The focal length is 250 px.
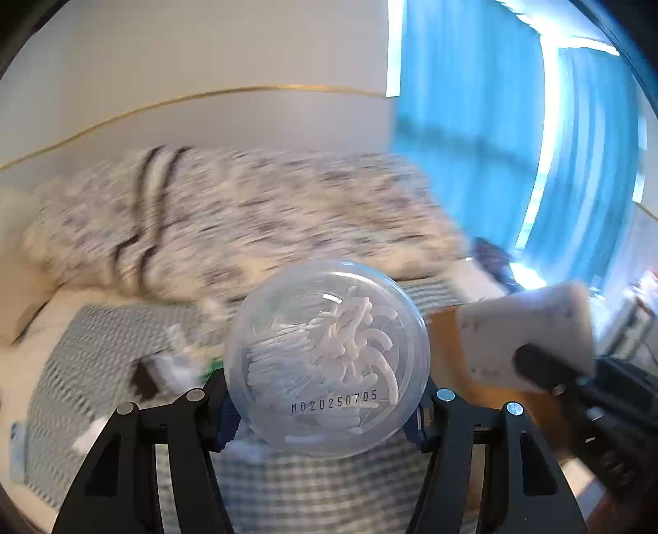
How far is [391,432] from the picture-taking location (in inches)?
2.75

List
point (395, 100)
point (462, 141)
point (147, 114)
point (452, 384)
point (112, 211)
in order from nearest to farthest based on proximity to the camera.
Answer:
1. point (452, 384)
2. point (112, 211)
3. point (147, 114)
4. point (395, 100)
5. point (462, 141)

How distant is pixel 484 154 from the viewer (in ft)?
4.318

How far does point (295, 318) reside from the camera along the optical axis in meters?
0.079

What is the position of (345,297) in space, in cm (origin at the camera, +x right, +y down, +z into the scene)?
(0.8, 0.5, 8.1)

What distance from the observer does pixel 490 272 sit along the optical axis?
1659 mm

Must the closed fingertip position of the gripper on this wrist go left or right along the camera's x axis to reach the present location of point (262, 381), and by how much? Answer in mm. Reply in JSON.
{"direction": "left", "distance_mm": 18}

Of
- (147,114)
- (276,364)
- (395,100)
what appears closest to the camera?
(276,364)

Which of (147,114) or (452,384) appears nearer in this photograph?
(452,384)

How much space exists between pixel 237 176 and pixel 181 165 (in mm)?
217

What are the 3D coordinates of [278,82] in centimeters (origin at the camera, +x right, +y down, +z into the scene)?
(-19.9, -95.6, 93.1)

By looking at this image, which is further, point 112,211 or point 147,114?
point 147,114

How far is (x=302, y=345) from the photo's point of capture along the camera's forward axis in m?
0.076

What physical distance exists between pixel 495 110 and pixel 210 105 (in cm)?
177.7

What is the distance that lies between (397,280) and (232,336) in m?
0.586

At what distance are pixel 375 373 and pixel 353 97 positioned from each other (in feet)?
4.429

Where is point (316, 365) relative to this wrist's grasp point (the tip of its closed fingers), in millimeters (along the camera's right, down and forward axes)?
(-1, -9, -57)

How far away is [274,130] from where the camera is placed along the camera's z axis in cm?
105.8

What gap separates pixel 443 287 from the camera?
606mm

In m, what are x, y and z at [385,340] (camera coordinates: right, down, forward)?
(0.020, 0.018, 0.077)

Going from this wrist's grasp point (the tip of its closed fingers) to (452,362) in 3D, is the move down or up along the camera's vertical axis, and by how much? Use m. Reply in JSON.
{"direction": "down", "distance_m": 0.063}

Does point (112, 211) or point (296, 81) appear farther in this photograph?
point (296, 81)

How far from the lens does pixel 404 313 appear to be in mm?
81

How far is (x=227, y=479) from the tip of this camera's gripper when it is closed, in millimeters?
294

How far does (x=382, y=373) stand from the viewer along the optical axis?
0.240 feet

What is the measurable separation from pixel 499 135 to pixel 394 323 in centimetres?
198.4
